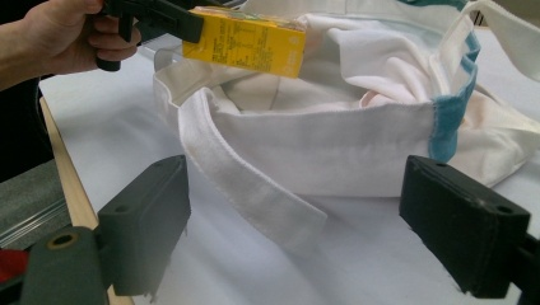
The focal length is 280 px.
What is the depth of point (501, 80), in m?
0.278
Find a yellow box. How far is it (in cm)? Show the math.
Pixel: (252, 41)
Edge pixels: (202, 32), (302, 51)
Size in the image = sqrt((302 - 202)**2 + (51 - 32)**2) = 102 px
Real size ~ 9.1 cm
Depth = focal length * real size / size in the image = 280 * 9.1 / 102 = 25.0 cm
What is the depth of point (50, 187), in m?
1.332
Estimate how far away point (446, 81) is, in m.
0.181
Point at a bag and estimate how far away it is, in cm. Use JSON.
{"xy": [287, 139], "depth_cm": 15.9}
